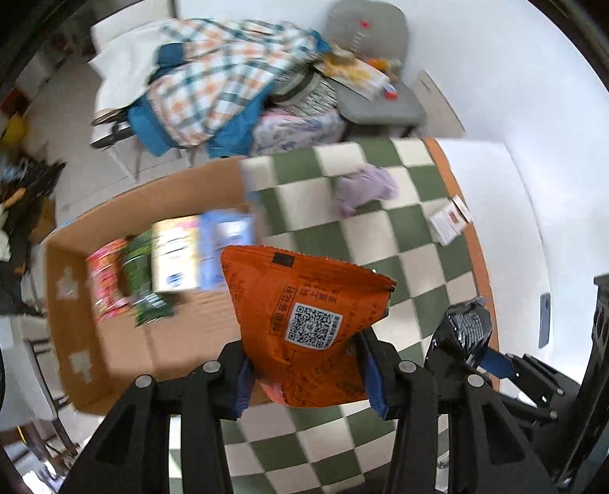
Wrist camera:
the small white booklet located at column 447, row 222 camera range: 37.9 centimeters
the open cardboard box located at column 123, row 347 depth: 26.8 centimeters
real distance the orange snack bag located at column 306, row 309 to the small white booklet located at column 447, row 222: 39.8 centimeters
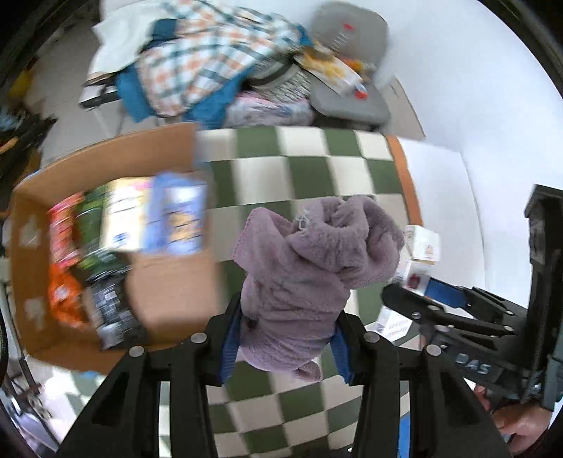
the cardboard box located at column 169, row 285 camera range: 25.9 centimeters
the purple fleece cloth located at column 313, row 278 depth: 8.3 centimeters
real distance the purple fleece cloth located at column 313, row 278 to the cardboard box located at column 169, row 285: 24.6 centimeters
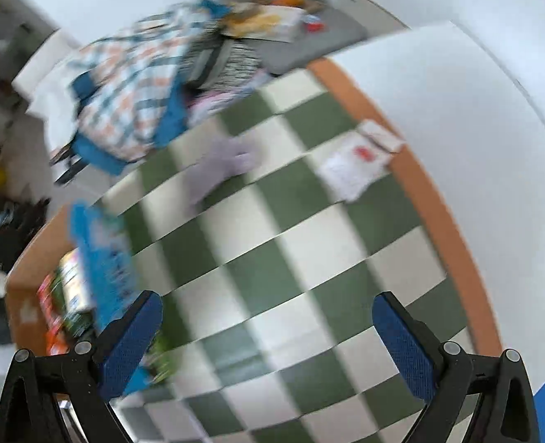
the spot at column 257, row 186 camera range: 32.1 centimeters
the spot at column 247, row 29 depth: 69.7 centimeters
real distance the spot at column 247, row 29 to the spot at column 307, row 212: 77.6 centimeters
